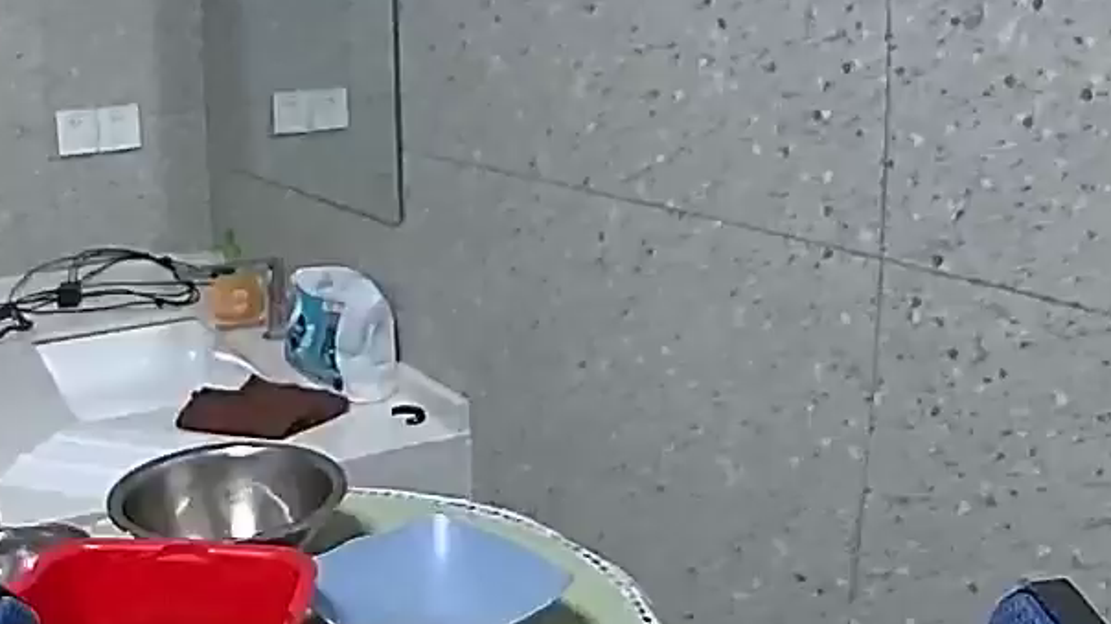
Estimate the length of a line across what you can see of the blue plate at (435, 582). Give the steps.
Physical size ~ 19.0 cm
Edges: (316, 585), (569, 575)
Apparent size = sqrt((569 - 316)**2 + (585 - 575)**2) = 253 px
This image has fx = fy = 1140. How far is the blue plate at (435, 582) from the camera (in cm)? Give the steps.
Depth = focal length * physical size / apparent size = 1140 * 19.0 / 253 = 85.6 cm
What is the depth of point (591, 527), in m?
1.230
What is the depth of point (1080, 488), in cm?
68.9
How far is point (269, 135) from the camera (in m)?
1.956
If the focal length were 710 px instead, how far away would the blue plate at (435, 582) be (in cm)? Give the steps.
Depth = focal length * physical size / apparent size = 710 * 19.0 / 253 = 53.3 cm
